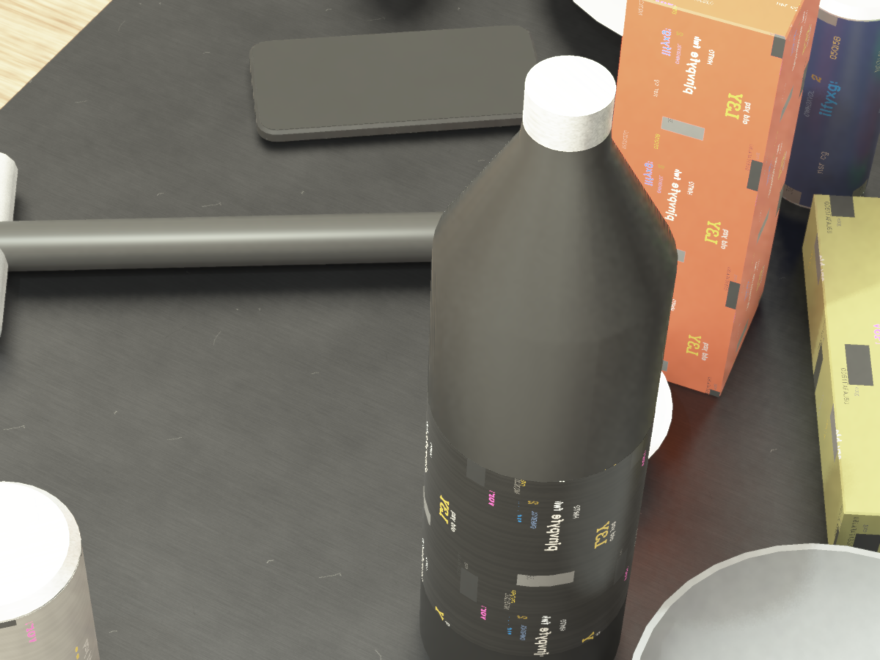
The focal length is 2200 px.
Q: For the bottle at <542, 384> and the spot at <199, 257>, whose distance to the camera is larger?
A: Of the bottle at <542, 384> and the spot at <199, 257>, the camera is farther from the spot at <199, 257>.
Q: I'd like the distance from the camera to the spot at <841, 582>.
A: The distance between the lens and the spot at <841, 582> is 93.8 centimeters.
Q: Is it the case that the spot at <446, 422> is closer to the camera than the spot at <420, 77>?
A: Yes.
